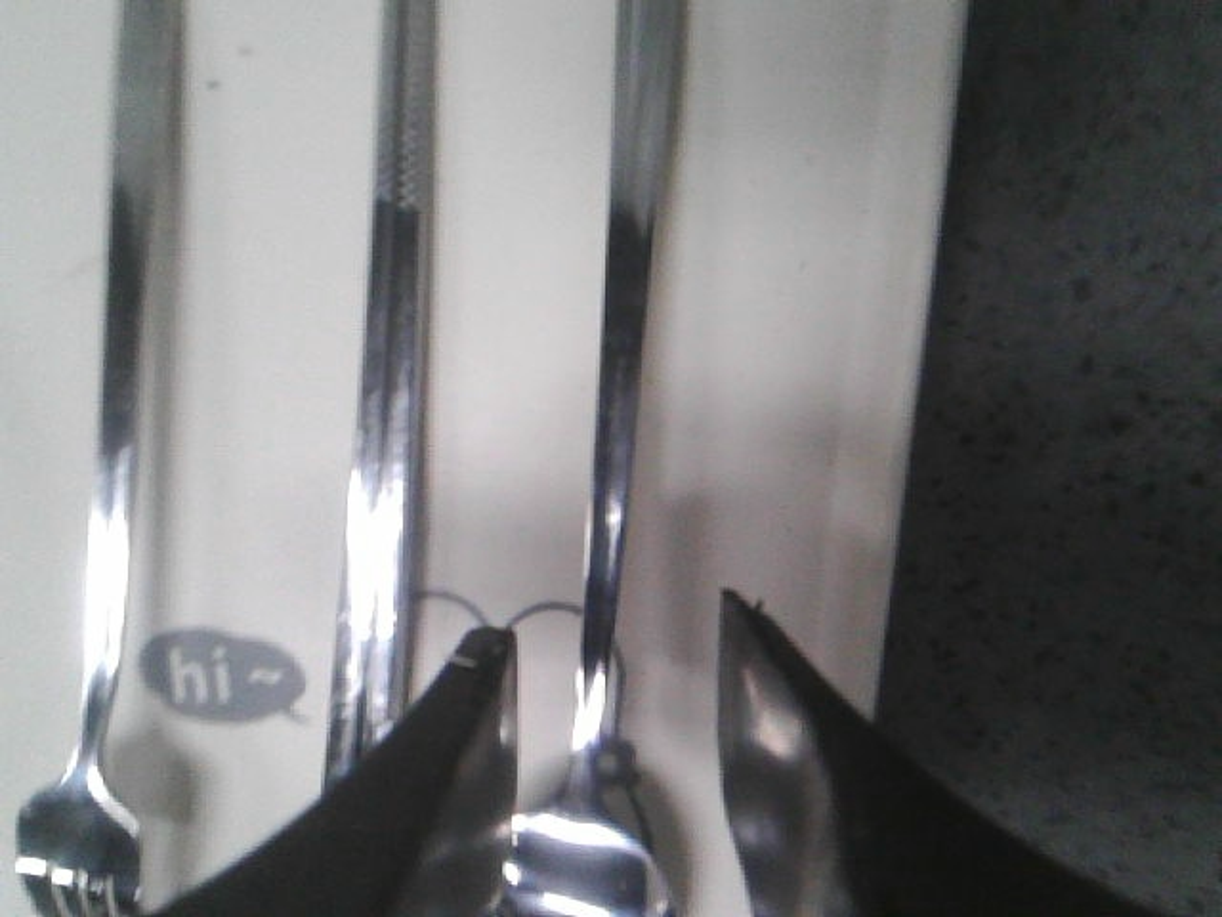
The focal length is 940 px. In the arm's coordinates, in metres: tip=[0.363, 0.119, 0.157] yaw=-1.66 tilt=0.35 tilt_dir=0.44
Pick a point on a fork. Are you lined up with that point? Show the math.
Fork: at (79, 839)
Spot straight below the gripper: (671, 610)
Error right in the picture ≈ -0.100 m
Error up in the picture ≈ -0.037 m
Picture right, in the arm's axes = (cos(yaw), sin(yaw)) = (cos(-1.66), sin(-1.66)) = (-0.089, -0.996)
Picture up, in the arm's axes = (-sin(yaw), cos(yaw)) = (0.996, -0.089)
Move = error right × picture right + error up × picture up = -0.100 × (-0.089, -0.996) + (-0.037) × (0.996, -0.089) = (-0.028, 0.103) m
Target = tip + move = (0.363, 0.119) + (-0.028, 0.103) = (0.335, 0.222) m
Distance to move = √((-0.028)² + 0.103²) = 0.107 m
Lined up (within 0.02 m)? 0.107 ≥ 0.02, so no
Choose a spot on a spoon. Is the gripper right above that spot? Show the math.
Spoon: at (575, 864)
Spot straight below the gripper: (671, 610)
Error right in the picture ≈ -0.015 m
Error up in the picture ≈ -0.038 m
Picture right, in the arm's axes = (cos(yaw), sin(yaw)) = (cos(-1.66), sin(-1.66)) = (-0.089, -0.996)
Picture up, in the arm's axes = (-sin(yaw), cos(yaw)) = (0.996, -0.089)
Move = error right × picture right + error up × picture up = -0.015 × (-0.089, -0.996) + (-0.038) × (0.996, -0.089) = (-0.037, 0.018) m
Target = tip + move = (0.363, 0.119) + (-0.037, 0.018) = (0.326, 0.137) m
Distance to move = √((-0.037)² + 0.018²) = 0.041 m
Lined up (within 0.02 m)? 0.041 ≥ 0.02, so no
